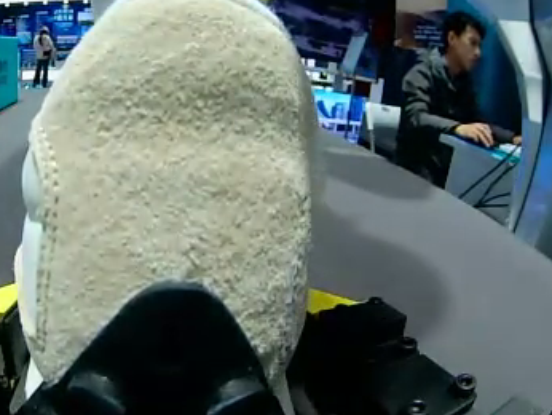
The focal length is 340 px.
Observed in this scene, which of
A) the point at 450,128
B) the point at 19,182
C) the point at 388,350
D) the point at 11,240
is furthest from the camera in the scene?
the point at 450,128

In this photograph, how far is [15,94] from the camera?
1.619 ft

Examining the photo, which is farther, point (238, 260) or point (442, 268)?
point (442, 268)

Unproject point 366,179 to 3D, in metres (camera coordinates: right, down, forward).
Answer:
(0.105, -0.029, 0.378)

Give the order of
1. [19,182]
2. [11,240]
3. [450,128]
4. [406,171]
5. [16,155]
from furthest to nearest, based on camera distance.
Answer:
[450,128]
[406,171]
[16,155]
[19,182]
[11,240]

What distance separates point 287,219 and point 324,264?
15.0 cm

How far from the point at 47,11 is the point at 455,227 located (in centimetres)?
552.4

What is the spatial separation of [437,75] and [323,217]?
1274mm

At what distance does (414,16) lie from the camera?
11.945 ft

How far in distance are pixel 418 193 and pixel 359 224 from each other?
140mm

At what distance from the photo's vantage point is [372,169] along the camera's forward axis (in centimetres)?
42.2

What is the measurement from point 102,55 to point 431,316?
19.5cm

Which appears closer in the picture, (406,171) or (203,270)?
(203,270)

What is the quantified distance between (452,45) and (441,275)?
133.7cm

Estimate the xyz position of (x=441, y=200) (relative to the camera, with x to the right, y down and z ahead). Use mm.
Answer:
(194, -2, 358)

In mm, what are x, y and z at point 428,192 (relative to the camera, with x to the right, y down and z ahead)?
(186, -12, 377)

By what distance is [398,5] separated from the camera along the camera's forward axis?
3699mm

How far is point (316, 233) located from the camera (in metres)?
0.243

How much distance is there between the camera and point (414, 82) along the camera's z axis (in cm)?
126.4

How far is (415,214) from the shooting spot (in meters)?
0.306

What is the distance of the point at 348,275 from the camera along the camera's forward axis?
20.0cm

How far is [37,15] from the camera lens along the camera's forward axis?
3453mm

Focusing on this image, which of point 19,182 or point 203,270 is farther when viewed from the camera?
point 19,182
